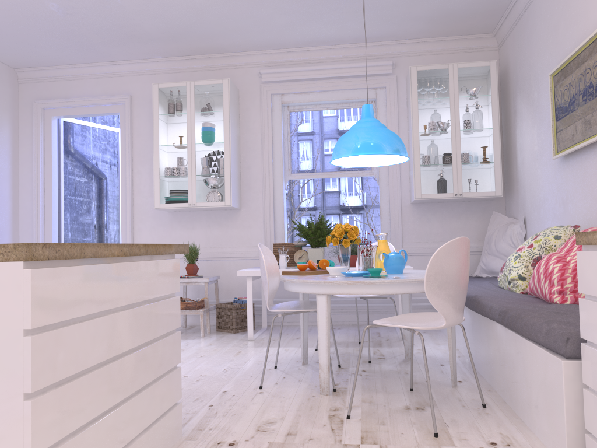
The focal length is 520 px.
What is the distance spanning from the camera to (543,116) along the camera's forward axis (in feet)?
13.4

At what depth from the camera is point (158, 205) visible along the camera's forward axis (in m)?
5.29

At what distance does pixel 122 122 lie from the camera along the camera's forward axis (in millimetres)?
5851

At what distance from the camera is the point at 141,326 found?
1890mm

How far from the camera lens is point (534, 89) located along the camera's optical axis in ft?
14.0

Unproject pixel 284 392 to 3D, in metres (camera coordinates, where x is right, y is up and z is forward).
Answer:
(-0.08, -0.95, 2.90)

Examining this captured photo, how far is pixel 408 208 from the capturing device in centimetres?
536

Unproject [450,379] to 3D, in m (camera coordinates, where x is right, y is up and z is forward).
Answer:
(0.91, -0.93, 3.09)

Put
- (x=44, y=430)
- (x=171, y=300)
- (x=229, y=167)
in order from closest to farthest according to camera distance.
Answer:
1. (x=44, y=430)
2. (x=171, y=300)
3. (x=229, y=167)

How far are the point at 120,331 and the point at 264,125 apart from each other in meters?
4.12

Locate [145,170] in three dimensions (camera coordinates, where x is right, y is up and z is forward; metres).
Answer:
(-1.70, 0.59, 5.74)

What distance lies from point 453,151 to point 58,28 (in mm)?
3922

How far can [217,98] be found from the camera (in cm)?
526

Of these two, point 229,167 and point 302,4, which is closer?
point 302,4

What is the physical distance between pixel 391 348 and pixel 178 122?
3075 mm

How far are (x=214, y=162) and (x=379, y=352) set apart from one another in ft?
8.31

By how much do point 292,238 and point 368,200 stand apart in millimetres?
1442

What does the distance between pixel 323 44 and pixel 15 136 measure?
364 centimetres

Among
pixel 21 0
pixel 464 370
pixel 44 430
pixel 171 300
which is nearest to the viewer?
pixel 44 430

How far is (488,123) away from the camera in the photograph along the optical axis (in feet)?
16.1

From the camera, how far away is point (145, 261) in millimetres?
1941

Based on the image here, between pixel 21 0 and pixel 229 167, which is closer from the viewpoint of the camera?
pixel 21 0

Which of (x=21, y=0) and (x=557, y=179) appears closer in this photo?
(x=557, y=179)
